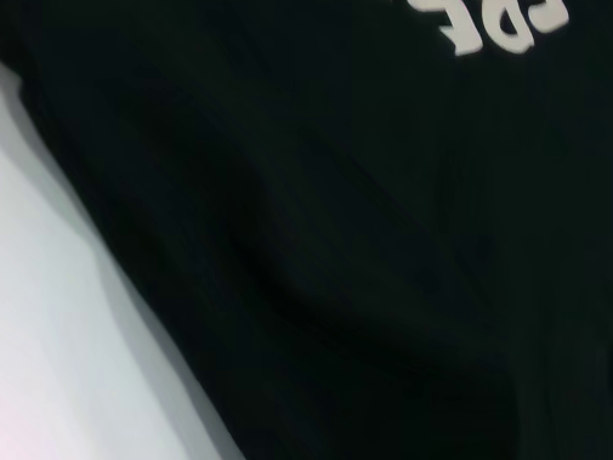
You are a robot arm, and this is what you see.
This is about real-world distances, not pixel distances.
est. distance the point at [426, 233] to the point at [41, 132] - 12.7 centimetres
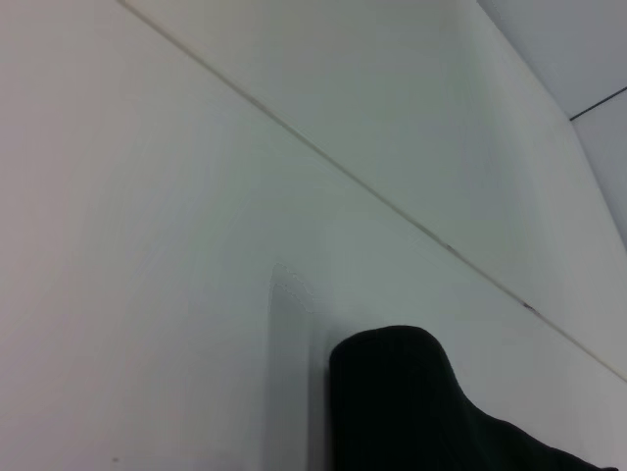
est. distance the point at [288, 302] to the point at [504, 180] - 38.2 centimetres
